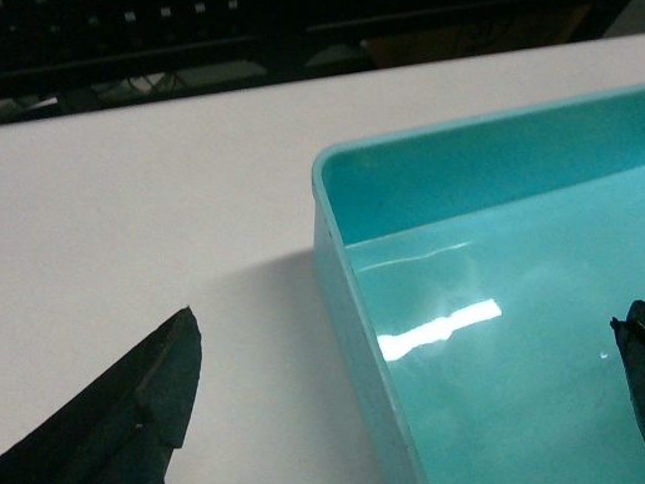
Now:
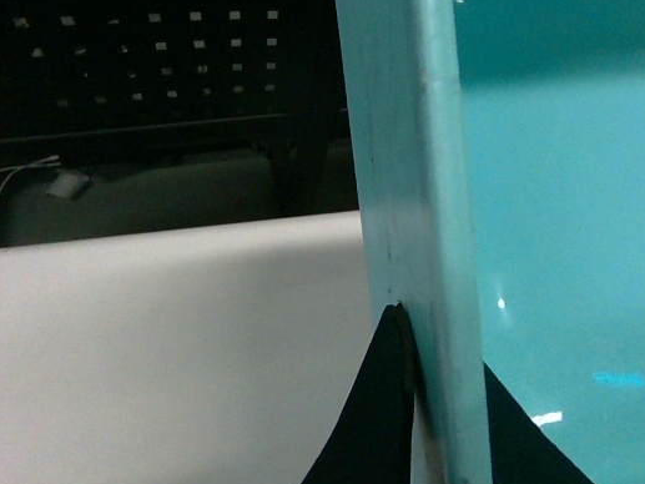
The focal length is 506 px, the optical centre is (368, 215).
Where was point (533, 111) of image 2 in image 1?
out of view
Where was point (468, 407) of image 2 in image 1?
on the gripper
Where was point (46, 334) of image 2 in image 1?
[64, 203]
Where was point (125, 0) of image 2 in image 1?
out of view
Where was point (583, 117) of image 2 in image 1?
out of view
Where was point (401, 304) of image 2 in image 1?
on the gripper
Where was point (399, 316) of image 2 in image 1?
on the gripper
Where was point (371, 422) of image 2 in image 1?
on the gripper
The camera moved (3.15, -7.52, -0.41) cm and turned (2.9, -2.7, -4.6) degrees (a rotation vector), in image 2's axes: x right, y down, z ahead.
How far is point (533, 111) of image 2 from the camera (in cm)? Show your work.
In image 1: out of view, so can't triangulate
Depth ≈ 16.5 cm
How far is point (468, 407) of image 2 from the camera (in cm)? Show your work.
In image 1: it moves with the camera, so can't triangulate
Depth ≈ 6.9 cm
